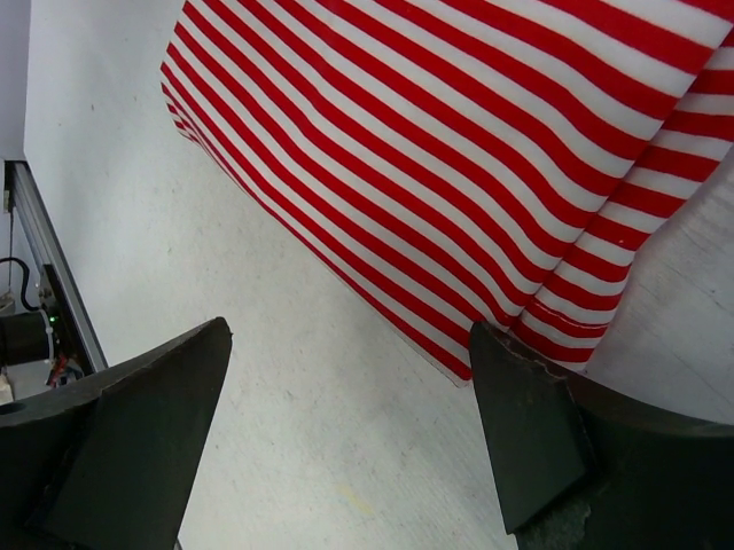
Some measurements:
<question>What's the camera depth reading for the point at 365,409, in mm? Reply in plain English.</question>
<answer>Approximately 204 millimeters.</answer>
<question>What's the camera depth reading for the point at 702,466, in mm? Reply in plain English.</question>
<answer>Approximately 48 millimeters.</answer>
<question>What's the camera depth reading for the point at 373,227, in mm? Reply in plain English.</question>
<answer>Approximately 158 millimeters.</answer>
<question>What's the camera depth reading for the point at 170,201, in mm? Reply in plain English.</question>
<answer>Approximately 323 millimeters.</answer>
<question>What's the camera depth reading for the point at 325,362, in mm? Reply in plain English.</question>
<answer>Approximately 220 millimeters.</answer>
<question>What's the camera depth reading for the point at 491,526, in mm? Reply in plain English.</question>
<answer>Approximately 164 millimeters.</answer>
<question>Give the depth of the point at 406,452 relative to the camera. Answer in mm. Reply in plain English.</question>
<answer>That's 189 millimeters.</answer>
